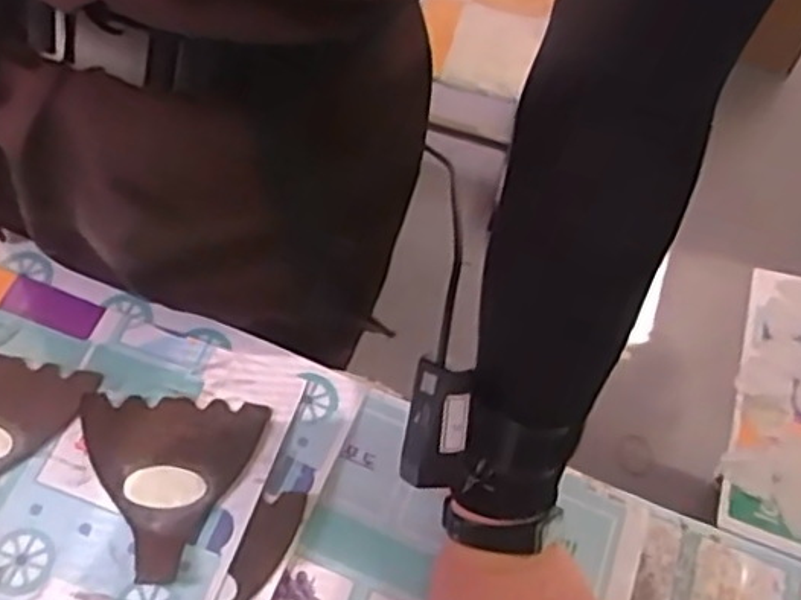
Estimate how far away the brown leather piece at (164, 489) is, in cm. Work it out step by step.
Edge pixels: (79, 417), (271, 417)
Real size ≈ 12.1 cm
Size in the image = 271 - 79 = 192 px
Focal length ≈ 860 px
Distance from the camera = focal length × real size / size in the image = 860 × 12.1 / 192 = 54.2 cm
